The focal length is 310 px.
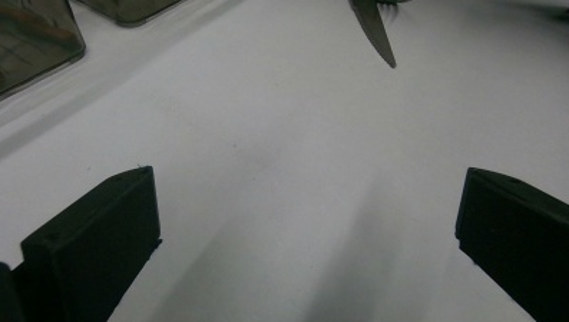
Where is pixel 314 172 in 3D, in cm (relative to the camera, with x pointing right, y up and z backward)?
(1.4, -0.5, -14.7)

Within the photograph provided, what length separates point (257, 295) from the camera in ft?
0.36

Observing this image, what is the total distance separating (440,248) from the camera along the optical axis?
0.439ft

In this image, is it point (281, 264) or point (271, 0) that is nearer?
point (281, 264)

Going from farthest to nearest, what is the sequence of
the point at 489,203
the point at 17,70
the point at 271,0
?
the point at 271,0
the point at 17,70
the point at 489,203

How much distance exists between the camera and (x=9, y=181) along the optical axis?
12.1cm

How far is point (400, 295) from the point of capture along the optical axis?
12.0cm

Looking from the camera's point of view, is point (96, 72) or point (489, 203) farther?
point (96, 72)

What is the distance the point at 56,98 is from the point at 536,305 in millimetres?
194

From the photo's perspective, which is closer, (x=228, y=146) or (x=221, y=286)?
(x=221, y=286)

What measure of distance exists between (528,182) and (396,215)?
0.08 metres

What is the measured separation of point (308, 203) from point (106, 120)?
0.10 m

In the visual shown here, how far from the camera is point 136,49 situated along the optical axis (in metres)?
0.18

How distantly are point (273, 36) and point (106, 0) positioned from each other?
0.10 metres

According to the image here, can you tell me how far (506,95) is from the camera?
208mm

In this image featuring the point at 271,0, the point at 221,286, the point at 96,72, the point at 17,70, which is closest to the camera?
the point at 221,286

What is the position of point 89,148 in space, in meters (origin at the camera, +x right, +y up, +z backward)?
(-0.087, 0.006, -0.136)

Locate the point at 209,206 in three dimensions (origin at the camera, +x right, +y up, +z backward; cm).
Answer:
(-3.1, -1.9, -12.9)

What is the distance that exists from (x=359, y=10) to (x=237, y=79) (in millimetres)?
131

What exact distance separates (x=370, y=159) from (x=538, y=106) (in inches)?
5.42

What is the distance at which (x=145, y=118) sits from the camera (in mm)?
150

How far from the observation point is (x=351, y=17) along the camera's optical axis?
9.35 inches

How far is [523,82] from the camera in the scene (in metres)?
0.22
